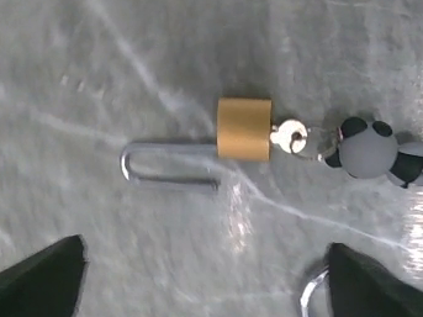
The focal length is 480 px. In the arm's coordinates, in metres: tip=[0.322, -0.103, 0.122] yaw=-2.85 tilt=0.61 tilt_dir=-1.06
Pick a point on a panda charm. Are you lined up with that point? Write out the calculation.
Panda charm: at (374, 153)
Spot straight below the gripper: (247, 173)
Offset right in the image ~ 0.060 m
Offset up in the image ~ 0.016 m
Image right, in the arm's axes = (cos(yaw), sin(yaw)) = (cos(-2.85), sin(-2.85)) = (-0.958, -0.287)
Image up, in the arm's axes = (-sin(yaw), cos(yaw)) = (0.287, -0.958)
Move = offset right * image right + offset up * image up = 0.060 * (-0.958, -0.287) + 0.016 * (0.287, -0.958) = (-0.053, -0.033) m
Goal = tip + move = (0.322, -0.103) + (-0.053, -0.033) = (0.269, -0.136) m
Distance to move = sqrt((-0.053)**2 + (-0.033)**2) = 0.062 m
Lined up (within 0.02 m)? 0.062 >= 0.02, so no
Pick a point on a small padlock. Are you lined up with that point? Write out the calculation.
Small padlock: at (244, 127)
Spot straight below the gripper: (247, 173)
Offset right in the image ~ 0.000 m
Offset up in the image ~ 0.026 m
Image right, in the arm's axes = (cos(yaw), sin(yaw)) = (cos(-2.85), sin(-2.85)) = (-0.958, -0.287)
Image up, in the arm's axes = (-sin(yaw), cos(yaw)) = (0.287, -0.958)
Move = offset right * image right + offset up * image up = 0.000 * (-0.958, -0.287) + 0.026 * (0.287, -0.958) = (0.007, -0.025) m
Goal = tip + move = (0.322, -0.103) + (0.007, -0.025) = (0.329, -0.128) m
Distance to move = sqrt(0.007**2 + (-0.025)**2) = 0.026 m
Lined up (within 0.02 m)? 0.026 >= 0.02, so no
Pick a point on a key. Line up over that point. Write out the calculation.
Key: at (290, 136)
Spot straight below the gripper: (247, 173)
Offset right in the image ~ 0.022 m
Offset up in the image ~ 0.021 m
Image right, in the arm's axes = (cos(yaw), sin(yaw)) = (cos(-2.85), sin(-2.85)) = (-0.958, -0.287)
Image up, in the arm's axes = (-sin(yaw), cos(yaw)) = (0.287, -0.958)
Move = offset right * image right + offset up * image up = 0.022 * (-0.958, -0.287) + 0.021 * (0.287, -0.958) = (-0.015, -0.026) m
Goal = tip + move = (0.322, -0.103) + (-0.015, -0.026) = (0.307, -0.129) m
Distance to move = sqrt((-0.015)**2 + (-0.026)**2) = 0.030 m
Already lined up (within 0.02 m)? 0.030 >= 0.02, so no
